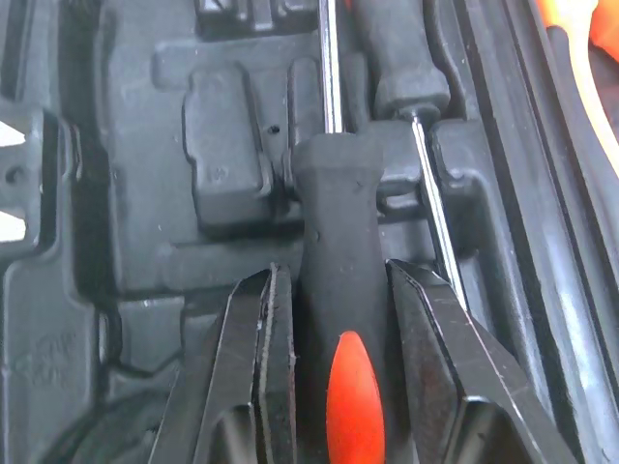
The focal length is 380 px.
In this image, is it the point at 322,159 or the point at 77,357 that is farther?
the point at 77,357

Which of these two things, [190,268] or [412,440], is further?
[190,268]

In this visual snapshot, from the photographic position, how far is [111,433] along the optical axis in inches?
3.96

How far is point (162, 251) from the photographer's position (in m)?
0.12

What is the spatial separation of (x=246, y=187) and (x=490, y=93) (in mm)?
77

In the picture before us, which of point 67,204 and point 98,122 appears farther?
point 98,122

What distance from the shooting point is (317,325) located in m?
0.08

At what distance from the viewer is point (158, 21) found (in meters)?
0.14

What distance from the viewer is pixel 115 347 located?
106mm

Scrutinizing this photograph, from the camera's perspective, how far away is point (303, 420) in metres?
0.07

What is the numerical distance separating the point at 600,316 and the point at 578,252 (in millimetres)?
17

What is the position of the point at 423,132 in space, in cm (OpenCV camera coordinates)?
(3.5, -3.1, 11.5)

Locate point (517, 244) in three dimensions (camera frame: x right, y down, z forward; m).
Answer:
(0.057, 0.003, 0.103)

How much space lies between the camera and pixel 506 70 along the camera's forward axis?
0.371 ft

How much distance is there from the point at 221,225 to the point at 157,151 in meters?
0.04

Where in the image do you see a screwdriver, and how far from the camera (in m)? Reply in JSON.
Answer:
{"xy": [338, 222], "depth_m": 0.080}

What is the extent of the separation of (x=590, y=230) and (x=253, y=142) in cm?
9.8

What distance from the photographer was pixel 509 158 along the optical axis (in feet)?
0.35
